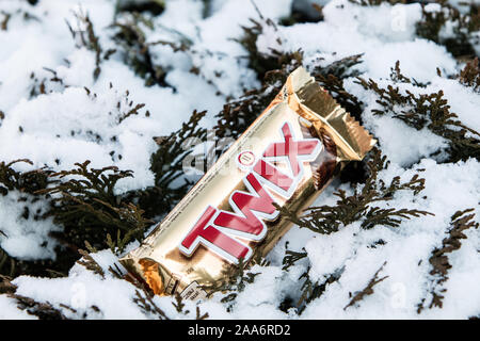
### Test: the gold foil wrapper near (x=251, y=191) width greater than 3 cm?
yes

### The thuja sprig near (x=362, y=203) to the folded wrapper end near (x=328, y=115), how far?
5.3 cm

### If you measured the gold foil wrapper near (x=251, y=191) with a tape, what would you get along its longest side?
13.1 cm

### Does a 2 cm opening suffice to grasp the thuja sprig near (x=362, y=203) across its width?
no

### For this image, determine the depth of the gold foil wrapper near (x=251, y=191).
28.5 cm

